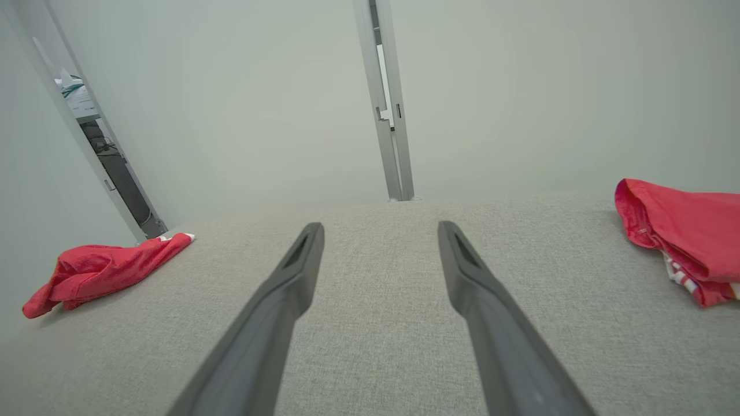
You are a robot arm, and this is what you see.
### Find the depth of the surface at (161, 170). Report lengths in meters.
~1.054 meters.

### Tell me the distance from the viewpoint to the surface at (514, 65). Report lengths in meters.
~0.631 meters.

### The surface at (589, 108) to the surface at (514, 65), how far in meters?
~0.196 meters.

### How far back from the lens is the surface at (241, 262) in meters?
~0.422 meters.

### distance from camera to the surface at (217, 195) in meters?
~1.042 meters.

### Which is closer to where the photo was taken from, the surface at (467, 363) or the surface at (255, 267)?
The surface at (467, 363).

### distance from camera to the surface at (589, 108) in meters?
~0.631 meters.

